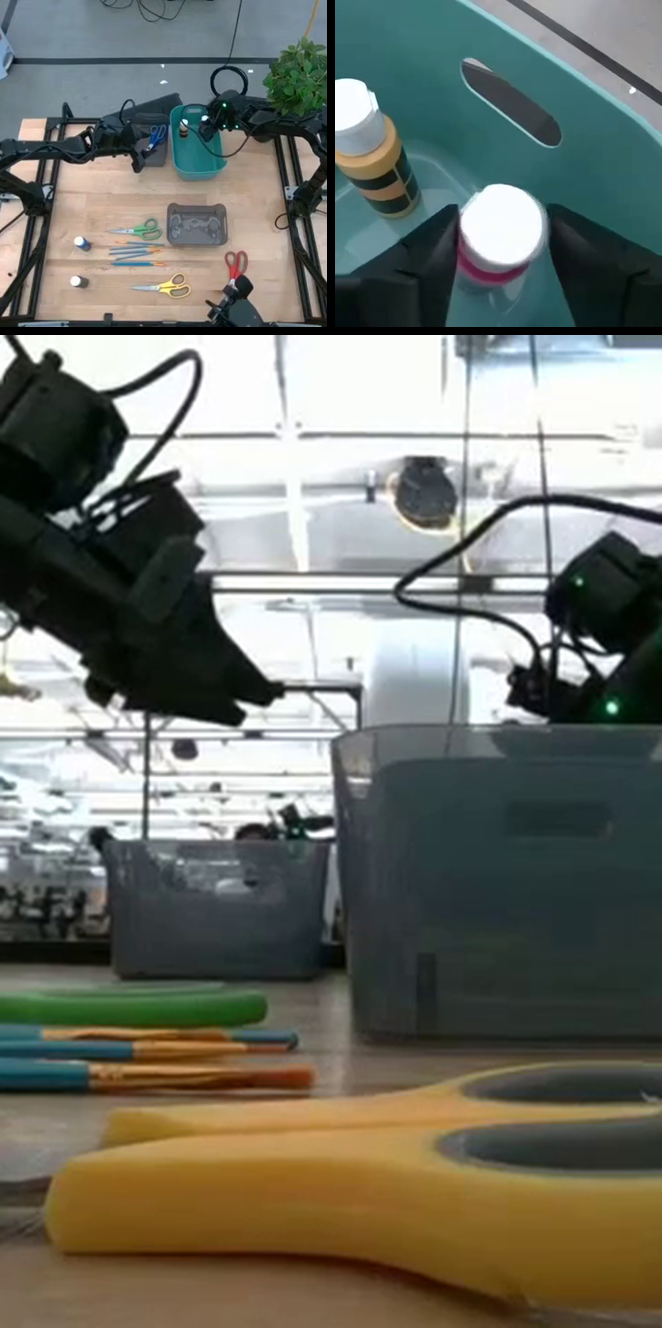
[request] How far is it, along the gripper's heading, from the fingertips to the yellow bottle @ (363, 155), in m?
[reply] around 0.029 metres
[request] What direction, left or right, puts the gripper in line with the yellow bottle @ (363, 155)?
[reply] left
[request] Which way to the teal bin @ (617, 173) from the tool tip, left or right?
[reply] right
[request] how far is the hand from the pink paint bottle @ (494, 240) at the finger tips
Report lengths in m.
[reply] around 0.018 metres
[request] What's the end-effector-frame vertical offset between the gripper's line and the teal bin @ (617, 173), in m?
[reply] up by 0.018 metres
